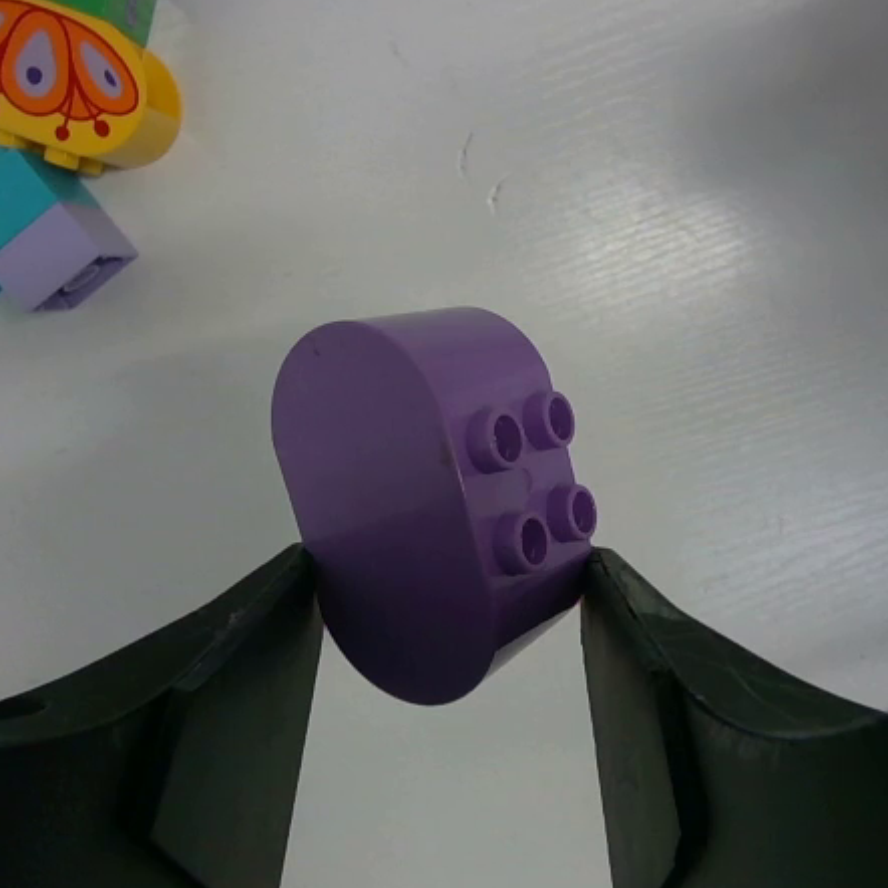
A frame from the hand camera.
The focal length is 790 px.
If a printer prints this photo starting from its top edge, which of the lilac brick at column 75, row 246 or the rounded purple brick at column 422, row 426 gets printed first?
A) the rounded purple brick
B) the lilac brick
B
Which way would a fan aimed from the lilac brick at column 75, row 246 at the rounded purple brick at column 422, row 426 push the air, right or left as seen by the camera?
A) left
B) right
B
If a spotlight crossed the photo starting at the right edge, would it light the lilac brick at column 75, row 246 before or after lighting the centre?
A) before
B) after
B
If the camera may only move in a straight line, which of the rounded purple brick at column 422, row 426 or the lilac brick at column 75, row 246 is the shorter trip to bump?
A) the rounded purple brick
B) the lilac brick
A
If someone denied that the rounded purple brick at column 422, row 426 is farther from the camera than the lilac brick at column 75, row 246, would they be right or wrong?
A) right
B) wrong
A
